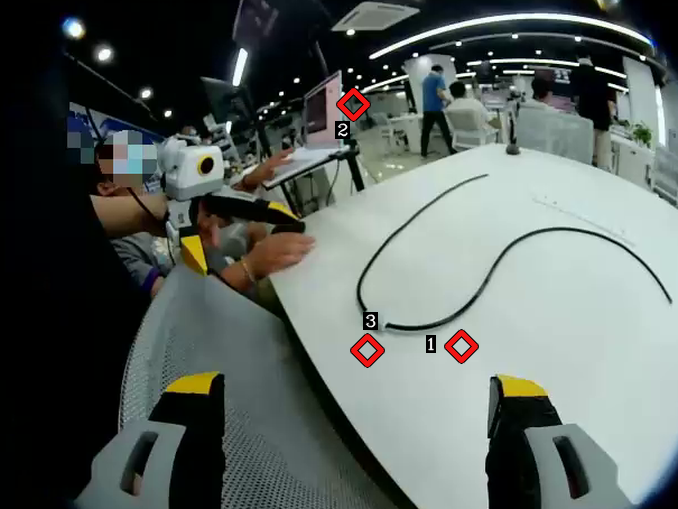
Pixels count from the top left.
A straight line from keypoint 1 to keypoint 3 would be one hundred thirteen millimetres long.
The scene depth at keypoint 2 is five thousand one hundred ninety millimetres.
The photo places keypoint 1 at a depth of two hundred thirty-two millimetres.
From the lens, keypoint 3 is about two hundred sixty-eight millimetres away.
